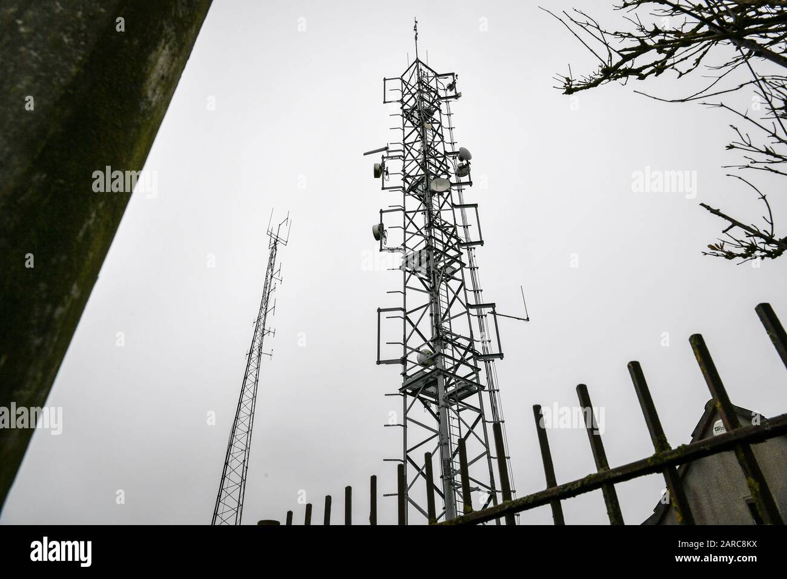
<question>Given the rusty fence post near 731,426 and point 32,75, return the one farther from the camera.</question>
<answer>the rusty fence post near 731,426</answer>
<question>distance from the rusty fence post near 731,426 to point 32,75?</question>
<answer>1.008 m</answer>
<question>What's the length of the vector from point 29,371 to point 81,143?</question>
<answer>0.174 m</answer>
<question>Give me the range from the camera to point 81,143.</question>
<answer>0.424 m</answer>
